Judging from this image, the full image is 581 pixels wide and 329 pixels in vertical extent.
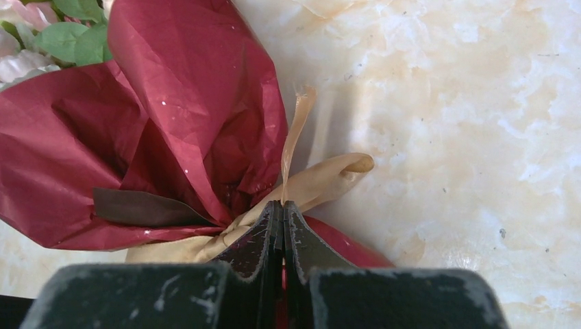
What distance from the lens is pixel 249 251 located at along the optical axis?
0.08m

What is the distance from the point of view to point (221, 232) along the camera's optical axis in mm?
175

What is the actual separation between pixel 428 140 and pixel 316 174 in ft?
0.31

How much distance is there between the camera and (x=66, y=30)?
236 mm

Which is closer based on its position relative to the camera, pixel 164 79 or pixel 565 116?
pixel 164 79

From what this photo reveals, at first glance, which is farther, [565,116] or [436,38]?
[436,38]

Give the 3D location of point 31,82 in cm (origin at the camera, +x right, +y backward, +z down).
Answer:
(-16.8, -19.0, -5.4)

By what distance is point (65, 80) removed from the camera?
200 mm

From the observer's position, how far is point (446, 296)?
31mm

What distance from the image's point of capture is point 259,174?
19.6 centimetres

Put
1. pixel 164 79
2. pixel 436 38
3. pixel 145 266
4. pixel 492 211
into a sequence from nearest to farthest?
pixel 145 266
pixel 164 79
pixel 492 211
pixel 436 38

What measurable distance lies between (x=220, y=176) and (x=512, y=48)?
0.740 feet

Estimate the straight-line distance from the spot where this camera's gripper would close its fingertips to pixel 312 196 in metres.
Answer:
0.05

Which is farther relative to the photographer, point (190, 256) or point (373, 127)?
point (373, 127)

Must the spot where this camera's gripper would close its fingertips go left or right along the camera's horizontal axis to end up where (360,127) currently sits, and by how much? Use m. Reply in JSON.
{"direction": "right", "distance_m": 0.058}

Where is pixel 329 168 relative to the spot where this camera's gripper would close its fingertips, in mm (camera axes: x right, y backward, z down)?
(29, -46, -19)

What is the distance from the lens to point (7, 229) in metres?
0.32

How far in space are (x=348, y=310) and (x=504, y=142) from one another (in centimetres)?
22.6

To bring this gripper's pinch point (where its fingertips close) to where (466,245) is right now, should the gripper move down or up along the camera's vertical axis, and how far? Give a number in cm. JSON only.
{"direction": "down", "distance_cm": 3.3}

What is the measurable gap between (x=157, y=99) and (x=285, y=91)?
0.407 ft

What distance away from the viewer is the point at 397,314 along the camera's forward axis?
1.19 inches

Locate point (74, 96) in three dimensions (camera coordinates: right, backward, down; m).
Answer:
(-0.147, -0.198, -0.047)

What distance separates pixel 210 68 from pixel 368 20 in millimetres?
151

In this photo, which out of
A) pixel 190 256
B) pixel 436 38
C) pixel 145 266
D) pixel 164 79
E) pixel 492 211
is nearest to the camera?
pixel 145 266

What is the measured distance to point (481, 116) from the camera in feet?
0.69

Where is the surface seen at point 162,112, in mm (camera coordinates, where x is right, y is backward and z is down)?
(-67, -155, -28)

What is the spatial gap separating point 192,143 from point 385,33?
0.18m
